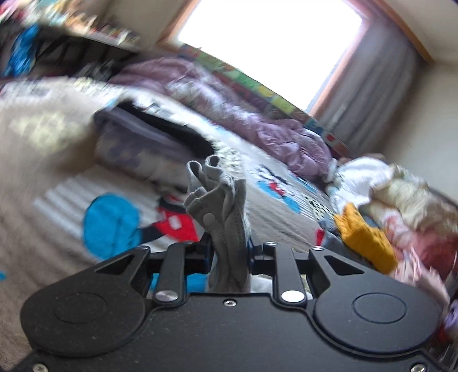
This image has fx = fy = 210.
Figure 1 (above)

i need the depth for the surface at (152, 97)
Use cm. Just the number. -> 96.2
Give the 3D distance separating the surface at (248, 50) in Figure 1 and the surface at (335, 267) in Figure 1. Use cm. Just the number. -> 182.7
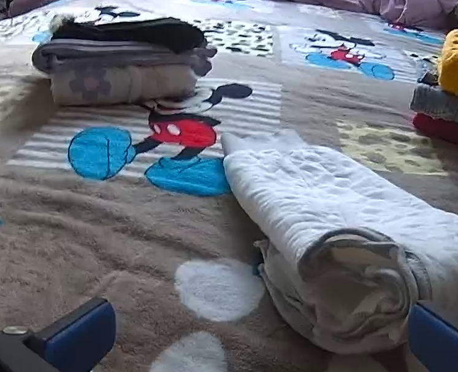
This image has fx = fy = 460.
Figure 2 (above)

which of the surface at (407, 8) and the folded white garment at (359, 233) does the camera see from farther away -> surface at (407, 8)
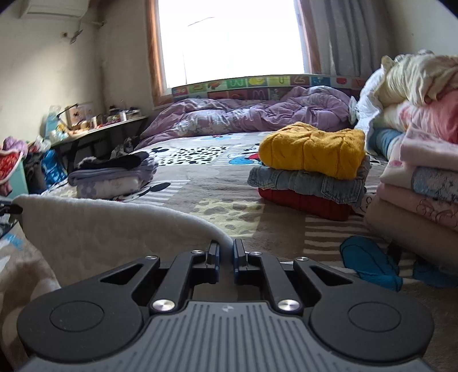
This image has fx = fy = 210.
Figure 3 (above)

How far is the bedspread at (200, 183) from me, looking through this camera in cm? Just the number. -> 54.3
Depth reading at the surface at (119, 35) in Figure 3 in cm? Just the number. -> 160.0
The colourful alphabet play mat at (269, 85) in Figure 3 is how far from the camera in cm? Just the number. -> 150.4
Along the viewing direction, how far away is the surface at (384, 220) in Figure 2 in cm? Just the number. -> 35.1
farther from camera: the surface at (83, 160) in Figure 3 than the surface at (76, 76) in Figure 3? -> Nope
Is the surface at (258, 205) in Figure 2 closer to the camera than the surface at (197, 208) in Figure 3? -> Yep
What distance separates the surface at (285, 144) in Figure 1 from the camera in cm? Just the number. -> 142.8
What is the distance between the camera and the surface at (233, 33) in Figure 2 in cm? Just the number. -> 101.5
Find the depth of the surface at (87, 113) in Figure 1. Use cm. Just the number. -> 43.4
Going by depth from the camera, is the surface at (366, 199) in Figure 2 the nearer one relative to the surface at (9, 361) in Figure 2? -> Nope
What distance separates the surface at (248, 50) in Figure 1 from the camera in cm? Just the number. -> 150.4
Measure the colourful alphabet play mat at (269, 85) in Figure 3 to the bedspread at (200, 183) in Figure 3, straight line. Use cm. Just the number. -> 132.6
